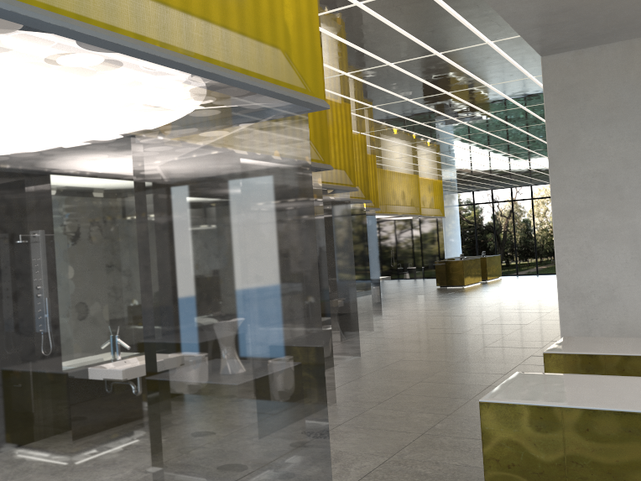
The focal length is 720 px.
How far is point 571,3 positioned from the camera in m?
9.66

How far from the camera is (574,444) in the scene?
20.8ft

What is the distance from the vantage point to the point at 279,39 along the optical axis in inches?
243

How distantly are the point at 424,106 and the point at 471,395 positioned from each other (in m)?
8.60

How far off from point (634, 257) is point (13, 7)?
1046 centimetres

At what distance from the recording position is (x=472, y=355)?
55.3 ft

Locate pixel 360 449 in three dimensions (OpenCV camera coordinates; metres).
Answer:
(0.46, 2.63, 9.30)

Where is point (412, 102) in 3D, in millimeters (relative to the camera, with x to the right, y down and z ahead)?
(2098, -3275, 17942)

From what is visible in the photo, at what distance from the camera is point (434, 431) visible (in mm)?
10145

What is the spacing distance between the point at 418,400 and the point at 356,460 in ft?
11.6

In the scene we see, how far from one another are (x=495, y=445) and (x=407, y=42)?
307 inches

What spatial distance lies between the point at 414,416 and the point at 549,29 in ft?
18.9

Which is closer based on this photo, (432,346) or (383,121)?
(432,346)

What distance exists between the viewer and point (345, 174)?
55.1 feet

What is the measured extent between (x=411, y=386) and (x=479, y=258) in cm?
3241

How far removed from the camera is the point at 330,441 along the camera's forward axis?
9.66 metres

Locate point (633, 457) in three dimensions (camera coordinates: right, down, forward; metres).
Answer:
(2.36, 1.68, 6.17)

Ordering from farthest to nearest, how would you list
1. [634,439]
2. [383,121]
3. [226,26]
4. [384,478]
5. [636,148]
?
[383,121], [636,148], [384,478], [634,439], [226,26]

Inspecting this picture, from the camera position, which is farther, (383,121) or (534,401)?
(383,121)

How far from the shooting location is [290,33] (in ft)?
20.9

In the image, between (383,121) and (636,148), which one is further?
(383,121)

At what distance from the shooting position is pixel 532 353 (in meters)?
16.9

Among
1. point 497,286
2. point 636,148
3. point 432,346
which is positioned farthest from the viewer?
point 497,286
